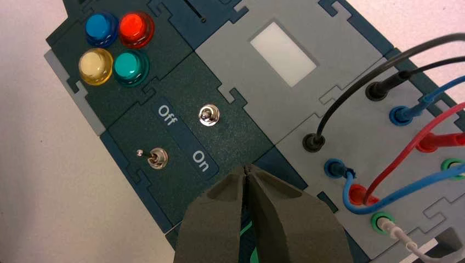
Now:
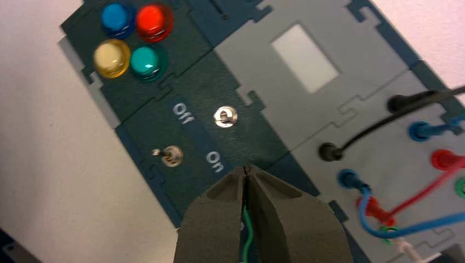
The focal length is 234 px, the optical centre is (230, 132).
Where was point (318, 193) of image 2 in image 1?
[306, 186]
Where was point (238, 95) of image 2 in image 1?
[220, 93]
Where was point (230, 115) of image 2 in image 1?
[213, 113]
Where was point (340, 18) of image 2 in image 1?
[313, 13]
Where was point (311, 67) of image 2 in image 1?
[289, 61]
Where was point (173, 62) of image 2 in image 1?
[156, 66]
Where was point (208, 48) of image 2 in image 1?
[189, 50]
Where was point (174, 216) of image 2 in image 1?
[162, 219]
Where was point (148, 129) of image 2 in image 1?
[133, 132]
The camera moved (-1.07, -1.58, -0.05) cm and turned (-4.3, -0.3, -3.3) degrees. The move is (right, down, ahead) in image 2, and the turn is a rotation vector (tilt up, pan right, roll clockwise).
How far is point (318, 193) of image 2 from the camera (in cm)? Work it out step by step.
Match in image 1: (306, 186)
Lens distortion: small
With the camera's turn undone = (306, 186) rotated by (4.3, 0.3, 3.3) degrees = (304, 172)
Disparity in y = 172 - 193 = -21 px
Pixels from centre = 172 - 132 = 40 px
Depth = (focal length * move down - pixels from centre * move ahead) / disparity = (234 * (-1.58) - 40 * (-0.05)) / (-21) = (-369.72 - (-2)) / (-21) = -367.72 / (-21) = 17.5 cm
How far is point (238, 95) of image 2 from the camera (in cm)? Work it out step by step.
Match in image 1: (220, 93)
Lens distortion: small
With the camera's turn undone = (220, 93) rotated by (4.3, 0.3, 3.3) degrees = (224, 74)
Disparity in y = 74 - 95 = -21 px
Pixels from centre = 74 - 132 = -58 px
Depth = (focal length * move down - pixels from centre * move ahead) / disparity = (234 * (-1.58) - (-58) * (-0.05)) / (-21) = (-369.72 - 2.9) / (-21) = -372.62 / (-21) = 17.7 cm
